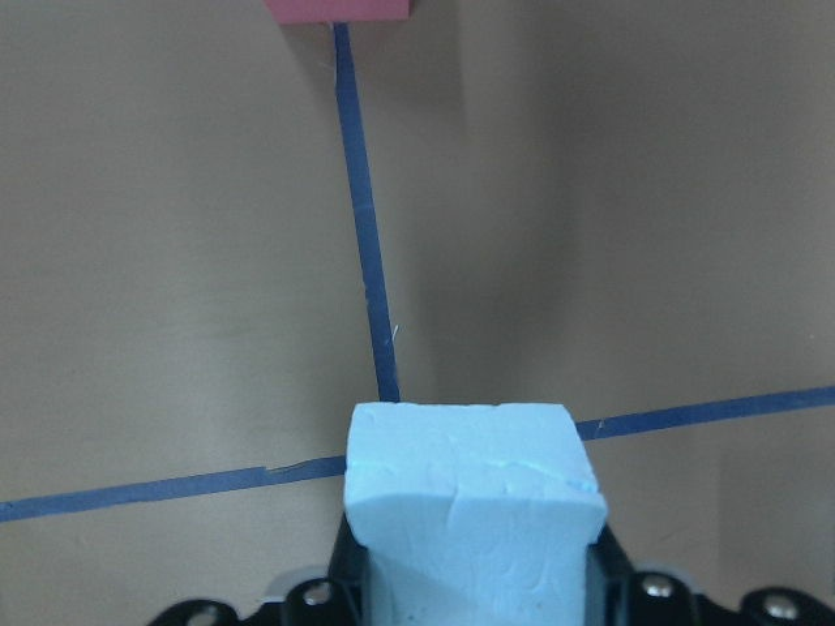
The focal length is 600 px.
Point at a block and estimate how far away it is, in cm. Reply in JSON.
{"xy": [476, 505], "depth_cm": 13.3}
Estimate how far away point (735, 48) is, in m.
0.277
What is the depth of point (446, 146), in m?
0.278
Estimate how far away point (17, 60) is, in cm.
26.6
